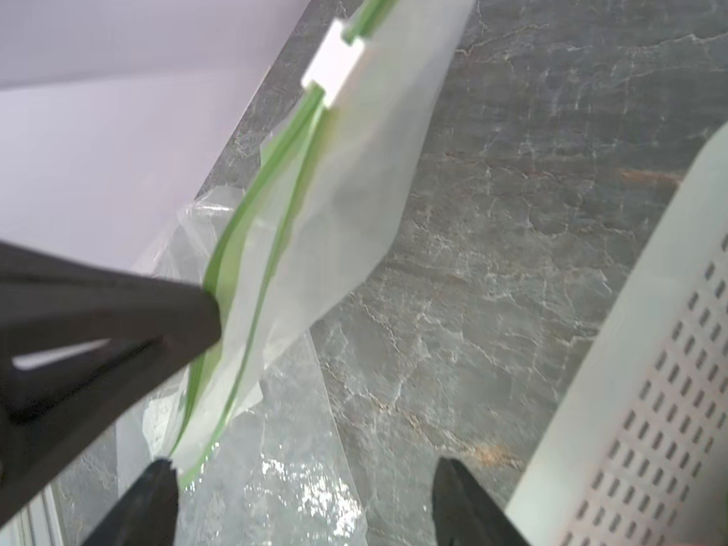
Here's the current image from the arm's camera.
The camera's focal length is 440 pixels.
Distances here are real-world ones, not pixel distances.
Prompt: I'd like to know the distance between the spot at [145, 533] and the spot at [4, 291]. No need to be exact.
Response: The 3D distance between the spot at [145, 533] and the spot at [4, 291] comes to 6 cm.

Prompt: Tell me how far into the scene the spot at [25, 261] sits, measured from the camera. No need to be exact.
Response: The camera is separated from the spot at [25, 261] by 10 cm.

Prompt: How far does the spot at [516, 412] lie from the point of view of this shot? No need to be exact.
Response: The estimated depth of the spot at [516, 412] from the camera is 26 cm.

